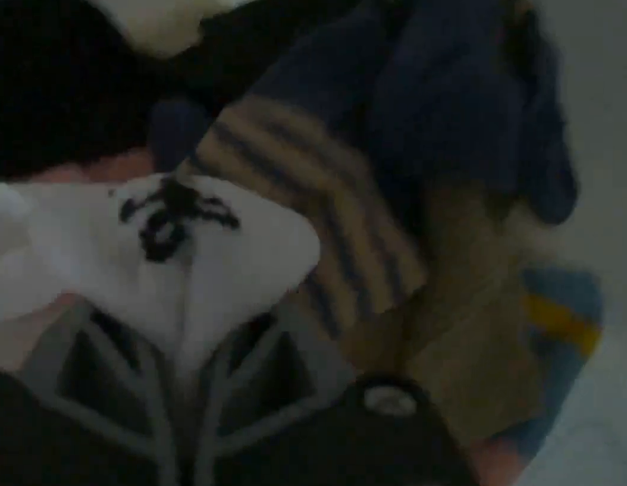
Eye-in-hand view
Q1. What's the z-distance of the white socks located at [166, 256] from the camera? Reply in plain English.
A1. 10.9 centimetres.

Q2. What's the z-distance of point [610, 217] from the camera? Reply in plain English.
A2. 38.4 centimetres.

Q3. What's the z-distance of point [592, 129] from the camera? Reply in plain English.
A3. 39.6 centimetres.

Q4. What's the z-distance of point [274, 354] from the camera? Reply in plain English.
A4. 9.9 centimetres.

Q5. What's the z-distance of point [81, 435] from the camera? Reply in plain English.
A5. 7.5 centimetres.

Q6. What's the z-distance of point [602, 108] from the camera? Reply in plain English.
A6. 40.3 centimetres.

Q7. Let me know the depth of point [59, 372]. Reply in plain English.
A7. That's 8.4 centimetres.

